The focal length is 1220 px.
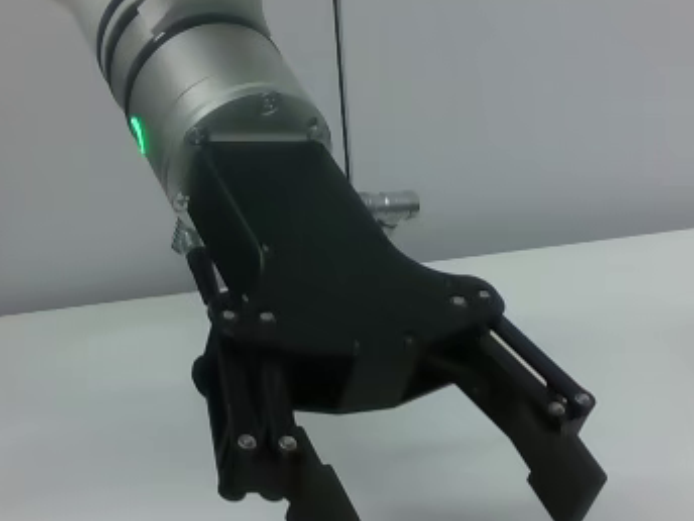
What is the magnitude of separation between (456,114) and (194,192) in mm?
415

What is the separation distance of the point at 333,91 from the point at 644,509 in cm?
39.1

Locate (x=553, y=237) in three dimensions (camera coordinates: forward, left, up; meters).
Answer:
(0.822, -0.137, 0.015)

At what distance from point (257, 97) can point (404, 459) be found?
185mm

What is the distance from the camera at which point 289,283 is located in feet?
1.178

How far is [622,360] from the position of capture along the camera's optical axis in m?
0.602

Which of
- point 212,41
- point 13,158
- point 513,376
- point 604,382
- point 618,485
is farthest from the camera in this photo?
point 13,158

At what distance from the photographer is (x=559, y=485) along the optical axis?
1.182 feet

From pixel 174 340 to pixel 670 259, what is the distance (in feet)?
0.971

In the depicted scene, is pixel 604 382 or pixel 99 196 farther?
pixel 99 196

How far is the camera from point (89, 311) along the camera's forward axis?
28.63 inches

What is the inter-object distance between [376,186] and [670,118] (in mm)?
193

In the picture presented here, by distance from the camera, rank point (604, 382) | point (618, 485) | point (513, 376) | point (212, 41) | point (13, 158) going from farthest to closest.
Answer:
point (13, 158), point (604, 382), point (618, 485), point (212, 41), point (513, 376)

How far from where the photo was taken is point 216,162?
1.307 feet

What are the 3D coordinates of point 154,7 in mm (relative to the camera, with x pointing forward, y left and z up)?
(435, 68, 90)

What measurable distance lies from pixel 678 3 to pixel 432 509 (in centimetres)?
43.1

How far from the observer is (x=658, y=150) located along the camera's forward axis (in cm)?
81.0

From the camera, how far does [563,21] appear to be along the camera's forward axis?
0.780 metres

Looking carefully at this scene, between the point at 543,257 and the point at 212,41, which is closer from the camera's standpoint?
the point at 212,41

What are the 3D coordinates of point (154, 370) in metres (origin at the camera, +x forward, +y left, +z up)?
(0.636, 0.101, -0.058)

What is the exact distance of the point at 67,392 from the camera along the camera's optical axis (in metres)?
0.620

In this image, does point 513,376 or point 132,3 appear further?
point 132,3

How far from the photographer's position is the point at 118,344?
0.674m
